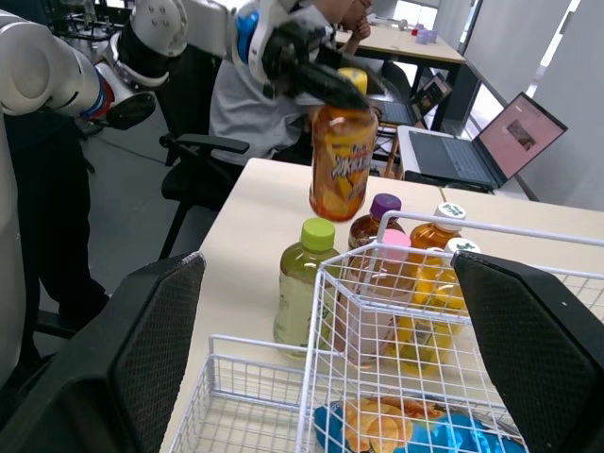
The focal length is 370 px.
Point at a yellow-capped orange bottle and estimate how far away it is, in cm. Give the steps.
Position in the image: (343, 131)
Endpoints: (312, 162), (369, 166)
Apparent size = √((369 - 312)² + (166 - 162)²) = 57 px
True size ≈ 5.4 cm
Distance from the camera = focal length · true size / apparent size = 370 · 5.4 / 57 = 35.1 cm
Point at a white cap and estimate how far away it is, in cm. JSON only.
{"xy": [447, 209], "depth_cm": 36.8}
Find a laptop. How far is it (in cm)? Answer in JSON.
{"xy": [487, 160], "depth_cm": 111.5}
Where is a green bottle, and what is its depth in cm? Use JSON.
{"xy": [303, 257], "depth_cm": 32.7}
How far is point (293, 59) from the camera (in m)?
0.303
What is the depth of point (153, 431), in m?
0.069
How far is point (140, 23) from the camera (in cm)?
34.2
